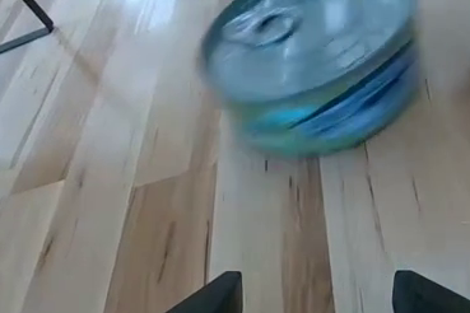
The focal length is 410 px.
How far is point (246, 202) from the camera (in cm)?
16.0
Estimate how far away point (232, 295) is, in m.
0.09
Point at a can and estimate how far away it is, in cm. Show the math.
Position in the image: (310, 59)
Edge pixels: (204, 71), (415, 71)
Size in pixels = 415 - 204 = 211 px
Physical size ≈ 8.1 cm
Distance = focal length * physical size / size in pixels = 410 * 8.1 / 211 = 15.7 cm
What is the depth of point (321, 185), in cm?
15.2
